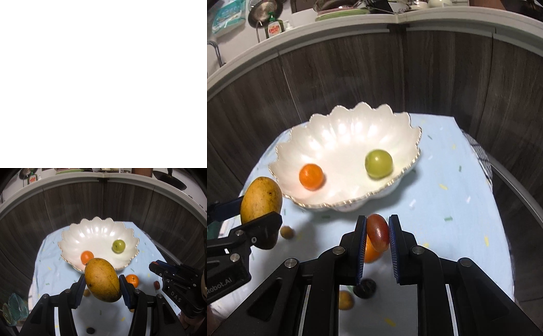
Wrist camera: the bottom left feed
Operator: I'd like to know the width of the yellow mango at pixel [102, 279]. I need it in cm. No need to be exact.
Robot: 5cm.
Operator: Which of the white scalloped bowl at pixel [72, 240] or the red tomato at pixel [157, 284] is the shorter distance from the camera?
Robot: The red tomato.
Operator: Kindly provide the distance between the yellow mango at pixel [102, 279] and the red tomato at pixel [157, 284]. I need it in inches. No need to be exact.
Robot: 9in.
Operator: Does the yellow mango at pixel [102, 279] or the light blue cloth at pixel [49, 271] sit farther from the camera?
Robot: The light blue cloth.
